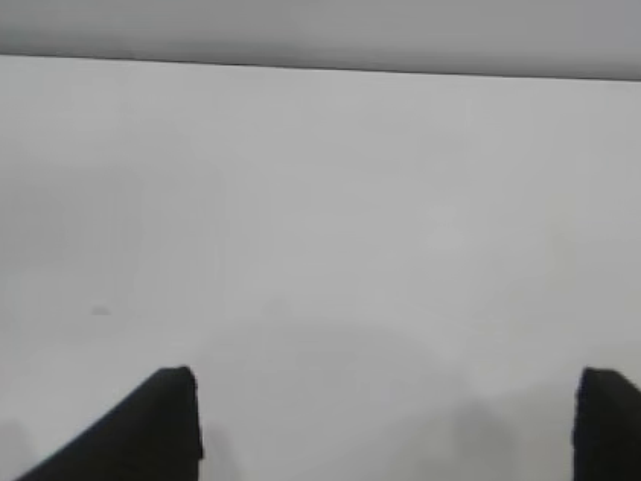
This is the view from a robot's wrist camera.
How much farther from the camera is the surface at column 206, row 286 than the surface at column 593, row 398?
A) 36.4 centimetres
B) 24.4 centimetres
C) 16.4 centimetres
=> C
How much farther from the camera is the surface at column 124, row 50 than the surface at column 54, row 102?
A) 2.7 centimetres
B) 4.4 centimetres
C) 7.2 centimetres
=> C
Can you tell how far the surface at column 491, row 149 is from the camera?
A) 36.7 centimetres
B) 82.1 centimetres
C) 54.9 centimetres
D) 24.6 centimetres
=> A
Tell me how far into the scene the surface at column 535, row 139 sits, measured from the camera.
A) 38.5 centimetres
B) 10.3 centimetres
C) 19.9 centimetres
D) 74.5 centimetres
=> A
From the surface at column 124, row 50, how far is the surface at column 621, row 359?
A) 26.0 centimetres
B) 14.4 centimetres
=> A
